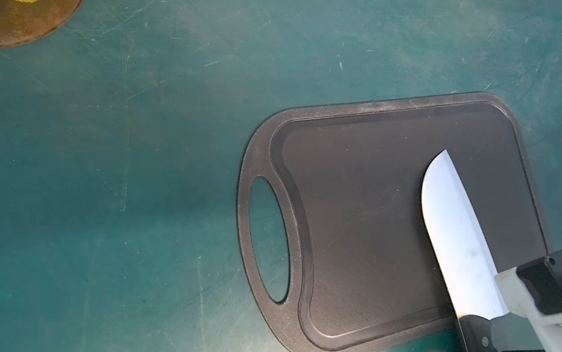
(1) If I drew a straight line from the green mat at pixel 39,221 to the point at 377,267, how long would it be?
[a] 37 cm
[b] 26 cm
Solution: b
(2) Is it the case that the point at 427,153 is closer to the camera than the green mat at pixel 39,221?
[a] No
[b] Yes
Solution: a
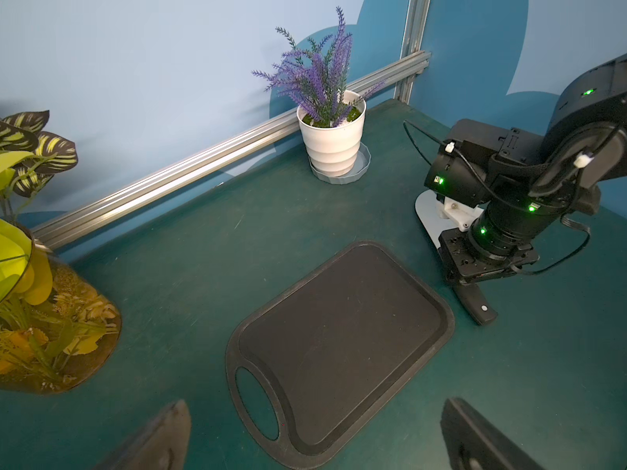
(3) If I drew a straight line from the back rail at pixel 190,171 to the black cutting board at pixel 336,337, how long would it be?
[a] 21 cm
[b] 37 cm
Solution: b
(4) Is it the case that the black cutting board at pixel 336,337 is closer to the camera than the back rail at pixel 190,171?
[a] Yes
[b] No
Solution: a
